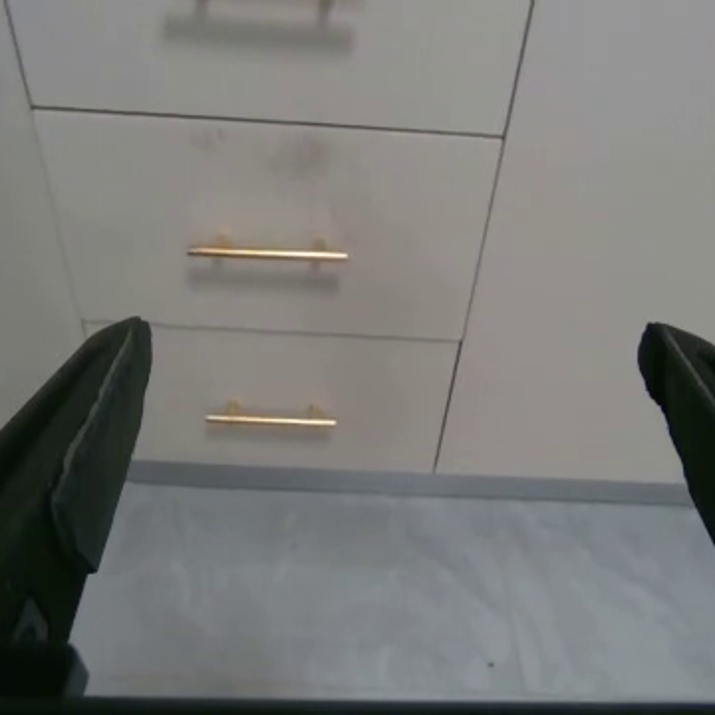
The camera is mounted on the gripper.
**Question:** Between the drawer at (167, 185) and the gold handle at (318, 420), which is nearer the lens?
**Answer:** The drawer.

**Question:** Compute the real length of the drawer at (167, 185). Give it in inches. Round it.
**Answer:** 16 in.

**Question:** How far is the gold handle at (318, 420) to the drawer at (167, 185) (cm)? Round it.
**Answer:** 34 cm.

